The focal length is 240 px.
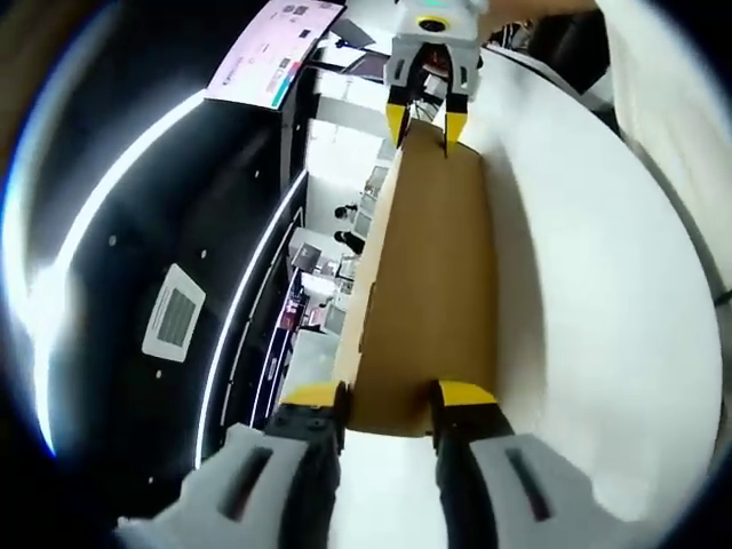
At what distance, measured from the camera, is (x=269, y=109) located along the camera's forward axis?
63.7 centimetres

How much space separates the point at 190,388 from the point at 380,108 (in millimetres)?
5967

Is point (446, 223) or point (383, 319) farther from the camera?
point (446, 223)

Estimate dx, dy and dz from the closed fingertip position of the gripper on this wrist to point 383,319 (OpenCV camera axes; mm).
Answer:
(2, -28, 2)

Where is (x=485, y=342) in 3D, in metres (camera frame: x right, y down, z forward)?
(0.069, 0.044, 0.149)

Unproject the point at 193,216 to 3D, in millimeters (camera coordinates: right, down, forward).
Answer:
(-2252, -725, 2124)

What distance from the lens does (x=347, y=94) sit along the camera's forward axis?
12.589 feet

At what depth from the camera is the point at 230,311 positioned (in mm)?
3551

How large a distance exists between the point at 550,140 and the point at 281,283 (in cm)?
610.4

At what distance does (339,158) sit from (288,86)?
491.6 centimetres

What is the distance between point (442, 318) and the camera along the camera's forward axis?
139mm

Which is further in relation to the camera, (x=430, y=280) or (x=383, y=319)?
(x=430, y=280)

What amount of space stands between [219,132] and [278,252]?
3.472m

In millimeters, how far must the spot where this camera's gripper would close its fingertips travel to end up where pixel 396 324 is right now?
27

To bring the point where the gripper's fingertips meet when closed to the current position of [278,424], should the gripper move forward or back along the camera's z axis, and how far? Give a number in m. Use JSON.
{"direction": "back", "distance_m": 0.057}

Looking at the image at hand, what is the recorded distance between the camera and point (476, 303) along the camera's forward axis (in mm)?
156

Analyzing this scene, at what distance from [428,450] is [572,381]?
0.527ft

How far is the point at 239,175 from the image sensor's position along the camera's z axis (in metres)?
2.849

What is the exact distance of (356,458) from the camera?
1.237ft

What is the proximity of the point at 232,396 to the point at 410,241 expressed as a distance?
5.798m

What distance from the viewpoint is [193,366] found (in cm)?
247.7

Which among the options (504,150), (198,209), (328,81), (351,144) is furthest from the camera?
(351,144)

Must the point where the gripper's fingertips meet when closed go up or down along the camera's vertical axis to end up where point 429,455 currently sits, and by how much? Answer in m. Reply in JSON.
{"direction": "down", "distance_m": 0.118}

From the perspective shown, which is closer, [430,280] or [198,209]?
[430,280]

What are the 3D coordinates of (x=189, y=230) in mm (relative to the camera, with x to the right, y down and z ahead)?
(-2298, -561, 2112)

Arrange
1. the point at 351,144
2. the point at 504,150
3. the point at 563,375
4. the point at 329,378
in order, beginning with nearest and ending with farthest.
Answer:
the point at 563,375, the point at 504,150, the point at 329,378, the point at 351,144

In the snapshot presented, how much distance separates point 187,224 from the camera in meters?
2.037
